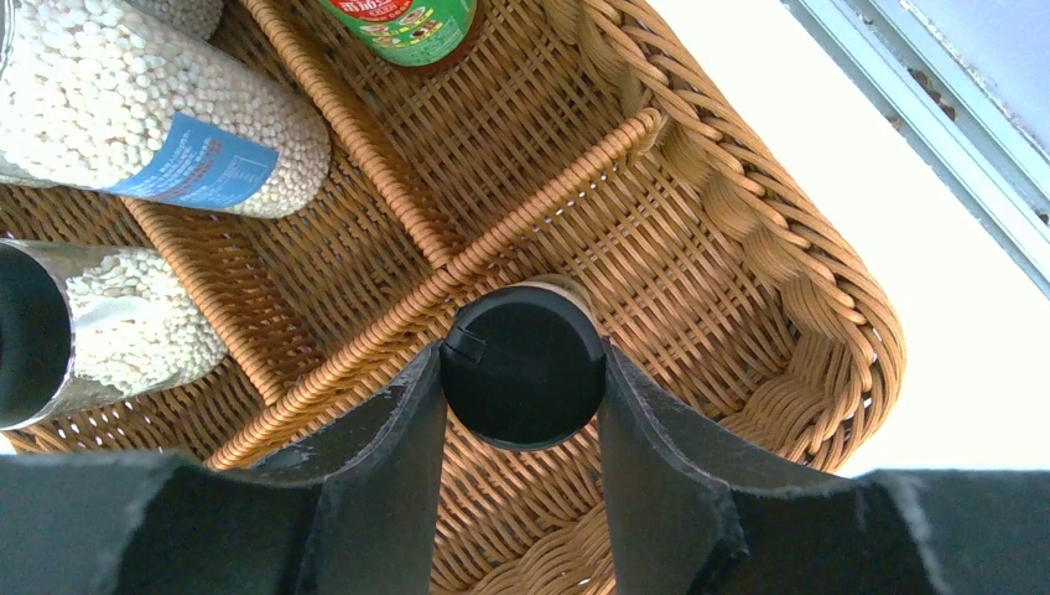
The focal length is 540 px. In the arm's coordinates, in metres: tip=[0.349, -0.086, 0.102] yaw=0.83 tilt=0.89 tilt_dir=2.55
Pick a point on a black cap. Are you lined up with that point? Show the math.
Black cap: at (523, 356)
Going straight down, the gripper lands at: (523, 358)
Offset right in the image ≈ 0.004 m
Offset up in the image ≈ 0.004 m
Image right, in the arm's axes = (cos(yaw), sin(yaw)) = (cos(0.83), sin(0.83)) = (0.675, 0.738)
Image up, in the arm's axes = (-sin(yaw), cos(yaw)) = (-0.738, 0.675)
Move = offset right × image right + offset up × image up = 0.004 × (0.675, 0.738) + 0.004 × (-0.738, 0.675) = (0.000, 0.006) m
Target = tip + move = (0.349, -0.086) + (0.000, 0.006) = (0.349, -0.080) m
Length of the move = √(0.000² + 0.006²) = 0.006 m
Lined up (within 0.02 m)? 0.006 < 0.02, so yes
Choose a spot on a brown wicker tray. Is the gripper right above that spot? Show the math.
Brown wicker tray: at (723, 309)
Going straight down, the gripper lands at: (523, 358)
Offset right in the image ≈ 0.068 m
Offset up in the image ≈ 0.012 m
Image right, in the arm's axes = (cos(yaw), sin(yaw)) = (cos(0.83), sin(0.83)) = (0.675, 0.738)
Image up, in the arm's axes = (-sin(yaw), cos(yaw)) = (-0.738, 0.675)
Move = offset right × image right + offset up × image up = 0.068 × (0.675, 0.738) + 0.012 × (-0.738, 0.675) = (0.037, 0.058) m
Target = tip + move = (0.349, -0.086) + (0.037, 0.058) = (0.386, -0.028) m
Length of the move = √(0.037² + 0.058²) = 0.069 m
Lined up (within 0.02 m)? 0.069 ≥ 0.02, so no
